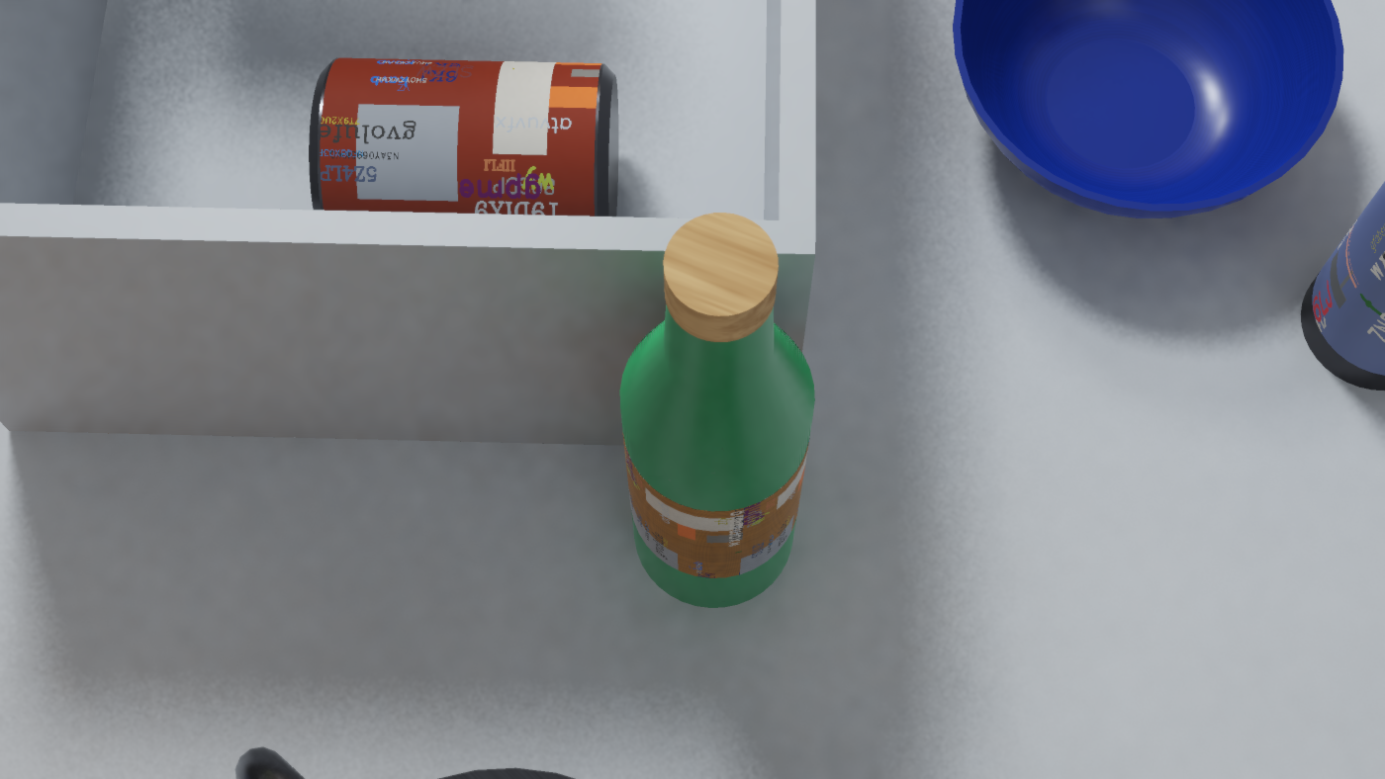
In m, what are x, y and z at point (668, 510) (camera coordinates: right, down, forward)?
(-0.008, 0.039, 0.593)

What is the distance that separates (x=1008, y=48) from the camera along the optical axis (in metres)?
0.760

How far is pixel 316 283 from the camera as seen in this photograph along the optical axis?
581 millimetres

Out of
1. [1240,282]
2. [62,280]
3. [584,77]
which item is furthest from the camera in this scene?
[1240,282]

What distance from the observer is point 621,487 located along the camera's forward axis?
2.311 ft

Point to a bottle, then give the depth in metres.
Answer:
(716, 420), 0.535 metres

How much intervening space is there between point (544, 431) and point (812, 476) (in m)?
0.103

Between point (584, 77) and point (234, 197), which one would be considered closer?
point (584, 77)

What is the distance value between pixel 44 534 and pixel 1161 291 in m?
0.441

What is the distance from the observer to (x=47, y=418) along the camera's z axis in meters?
0.700

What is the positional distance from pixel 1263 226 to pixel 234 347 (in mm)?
405

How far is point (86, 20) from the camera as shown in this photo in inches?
29.82

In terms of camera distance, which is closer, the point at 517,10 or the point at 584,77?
the point at 584,77

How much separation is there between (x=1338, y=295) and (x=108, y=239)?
0.436m

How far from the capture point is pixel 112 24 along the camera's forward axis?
2.553ft

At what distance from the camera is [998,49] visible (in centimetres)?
75.5

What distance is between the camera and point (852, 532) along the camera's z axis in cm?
69.8

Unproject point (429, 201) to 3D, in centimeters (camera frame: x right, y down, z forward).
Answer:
(-9.6, -6.9, 68.1)
